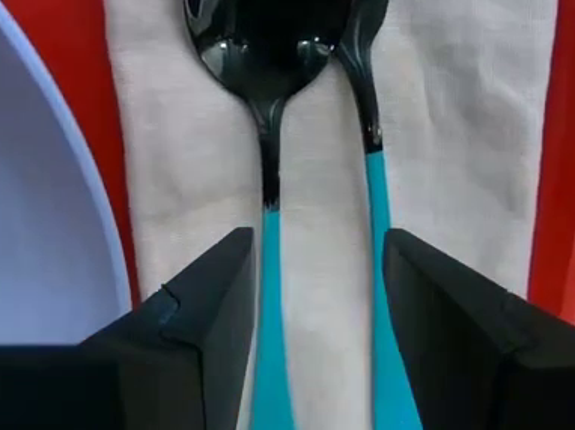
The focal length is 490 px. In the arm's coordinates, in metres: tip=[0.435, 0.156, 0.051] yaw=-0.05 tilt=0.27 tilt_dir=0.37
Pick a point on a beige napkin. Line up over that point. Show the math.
Beige napkin: at (464, 45)
Spot straight below the gripper: (289, 208)
Error right in the image ≈ 0.050 m
Error up in the image ≈ 0.046 m
Image right, in the arm's axes = (cos(yaw), sin(yaw)) = (cos(-0.05), sin(-0.05)) = (0.999, -0.050)
Image up, in the arm's axes = (-sin(yaw), cos(yaw)) = (0.050, 0.999)
Move = error right × image right + error up × image up = 0.050 × (0.999, -0.050) + 0.046 × (0.050, 0.999) = (0.052, 0.043) m
New position = tip + move = (0.435, 0.156) + (0.052, 0.043) = (0.487, 0.199) m
Length of the move = √(0.052² + 0.043²) = 0.067 m
Lined up to begin with (within 0.02 m)? 0.067 ≥ 0.02, so no
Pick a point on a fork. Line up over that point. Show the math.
Fork: at (387, 378)
Spot straight below the gripper: (289, 208)
Error right in the image ≈ 0.035 m
Error up in the image ≈ -0.064 m
Image right, in the arm's axes = (cos(yaw), sin(yaw)) = (cos(-0.05), sin(-0.05)) = (0.999, -0.050)
Image up, in the arm's axes = (-sin(yaw), cos(yaw)) = (0.050, 0.999)
Move = error right × image right + error up × image up = 0.035 × (0.999, -0.050) + (-0.064) × (0.050, 0.999) = (0.032, -0.066) m
New position = tip + move = (0.435, 0.156) + (0.032, -0.066) = (0.467, 0.090) m
Length of the move = √(0.032² + (-0.066)²) = 0.073 m
Lined up to begin with (within 0.02 m)? 0.073 ≥ 0.02, so no
